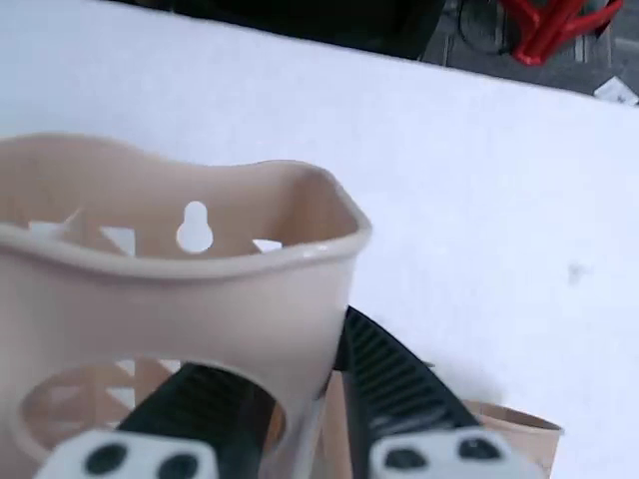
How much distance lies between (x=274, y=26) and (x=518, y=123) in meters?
0.39

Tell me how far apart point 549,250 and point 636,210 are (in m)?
0.08

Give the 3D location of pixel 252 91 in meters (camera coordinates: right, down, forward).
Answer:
(-0.051, -0.117, 0.375)

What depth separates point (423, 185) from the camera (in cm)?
35.5

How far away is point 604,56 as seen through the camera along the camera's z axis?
3.758ft

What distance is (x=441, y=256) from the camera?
341mm

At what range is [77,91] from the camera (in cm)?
38.0

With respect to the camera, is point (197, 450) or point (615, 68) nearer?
point (197, 450)

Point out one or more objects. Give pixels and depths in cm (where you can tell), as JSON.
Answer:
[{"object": "basket", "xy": [191, 289]}, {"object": "dark floor", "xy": [399, 30], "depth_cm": 60.5}]

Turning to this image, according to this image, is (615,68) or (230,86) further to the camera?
(615,68)

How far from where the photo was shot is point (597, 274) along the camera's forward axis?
1.123 feet

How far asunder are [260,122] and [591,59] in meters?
1.12

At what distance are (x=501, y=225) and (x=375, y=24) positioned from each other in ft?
1.23

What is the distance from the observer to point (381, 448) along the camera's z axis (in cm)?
7.6

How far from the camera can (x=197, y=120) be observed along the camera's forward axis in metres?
0.37

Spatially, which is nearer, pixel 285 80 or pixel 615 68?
pixel 285 80

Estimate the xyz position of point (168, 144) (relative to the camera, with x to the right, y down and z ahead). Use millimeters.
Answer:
(-118, -72, 369)

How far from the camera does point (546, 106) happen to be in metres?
0.37
